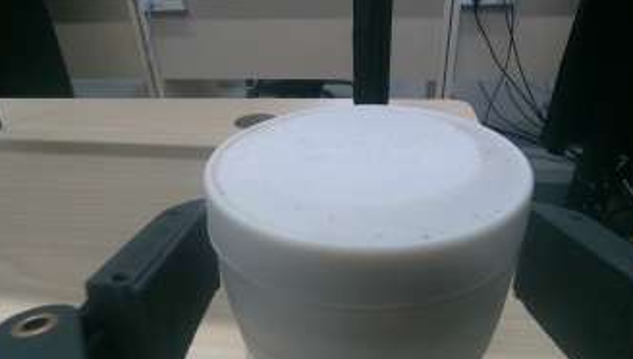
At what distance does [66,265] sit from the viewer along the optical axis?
0.798 feet

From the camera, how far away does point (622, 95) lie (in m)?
1.134

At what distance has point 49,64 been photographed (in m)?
1.402

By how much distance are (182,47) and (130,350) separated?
5.998ft

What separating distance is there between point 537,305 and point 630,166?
1383 mm

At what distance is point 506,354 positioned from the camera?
0.564ft

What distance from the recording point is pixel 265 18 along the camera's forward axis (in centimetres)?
162.1

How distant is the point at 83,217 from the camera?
29.1 cm

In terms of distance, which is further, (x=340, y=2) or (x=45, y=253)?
(x=340, y=2)

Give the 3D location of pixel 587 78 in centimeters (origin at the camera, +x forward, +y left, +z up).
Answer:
(118.7, -77.9, 29.1)

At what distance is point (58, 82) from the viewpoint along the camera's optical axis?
1.428 metres

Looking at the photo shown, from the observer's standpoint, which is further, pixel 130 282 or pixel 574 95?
pixel 574 95

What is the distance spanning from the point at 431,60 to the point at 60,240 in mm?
1542

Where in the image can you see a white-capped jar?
[367,244]

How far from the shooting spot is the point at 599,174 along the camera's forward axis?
3.953 feet

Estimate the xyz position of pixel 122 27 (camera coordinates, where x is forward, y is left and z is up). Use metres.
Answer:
(1.715, 0.774, 0.605)

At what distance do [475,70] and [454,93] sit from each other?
4.59 inches
